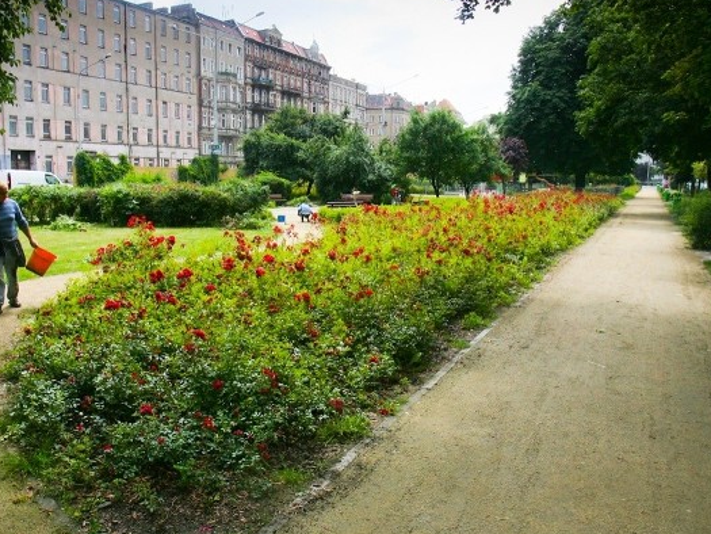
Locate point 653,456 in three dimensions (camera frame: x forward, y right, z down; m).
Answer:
(5.08, 2.17, 1.38)

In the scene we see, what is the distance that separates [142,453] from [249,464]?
27.7 inches

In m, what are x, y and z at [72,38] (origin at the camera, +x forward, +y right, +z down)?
(62.01, -25.90, -20.85)

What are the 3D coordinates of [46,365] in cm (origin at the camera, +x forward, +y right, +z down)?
(581, -268, 85)

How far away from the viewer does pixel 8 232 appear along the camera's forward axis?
8.90 m

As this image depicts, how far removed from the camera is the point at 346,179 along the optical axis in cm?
3667

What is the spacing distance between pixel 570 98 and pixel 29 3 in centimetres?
4236

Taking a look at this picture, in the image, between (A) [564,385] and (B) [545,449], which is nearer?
(B) [545,449]

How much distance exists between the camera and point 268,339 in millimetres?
6090

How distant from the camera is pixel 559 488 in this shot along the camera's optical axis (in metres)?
4.54

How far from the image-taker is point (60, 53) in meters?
61.2

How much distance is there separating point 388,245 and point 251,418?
628cm

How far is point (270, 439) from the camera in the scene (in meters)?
5.00

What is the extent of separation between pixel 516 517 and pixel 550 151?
151ft

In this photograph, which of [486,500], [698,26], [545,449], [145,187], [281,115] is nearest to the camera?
[486,500]

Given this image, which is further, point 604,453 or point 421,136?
point 421,136

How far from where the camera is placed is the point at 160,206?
23.6 meters

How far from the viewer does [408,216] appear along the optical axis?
16.2 metres

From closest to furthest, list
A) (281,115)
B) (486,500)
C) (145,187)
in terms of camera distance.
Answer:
(486,500)
(145,187)
(281,115)

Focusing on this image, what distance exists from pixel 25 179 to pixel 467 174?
25.9 m

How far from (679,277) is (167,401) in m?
12.0

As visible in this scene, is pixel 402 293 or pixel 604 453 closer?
pixel 604 453

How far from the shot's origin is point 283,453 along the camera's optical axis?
4.92 m
